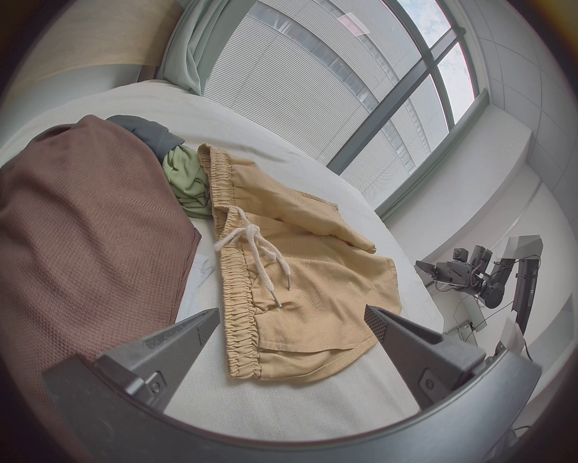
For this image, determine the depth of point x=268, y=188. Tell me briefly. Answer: 8.2 inches or so.
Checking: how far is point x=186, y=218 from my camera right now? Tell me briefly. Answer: 6.6 inches, roughly.
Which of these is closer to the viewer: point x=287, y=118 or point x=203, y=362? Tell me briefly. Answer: Point x=203, y=362 sits closer.
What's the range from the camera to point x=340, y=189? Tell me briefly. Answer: Looks like 36.8 inches.
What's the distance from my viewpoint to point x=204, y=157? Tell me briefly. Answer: Somewhere near 8.6 inches.
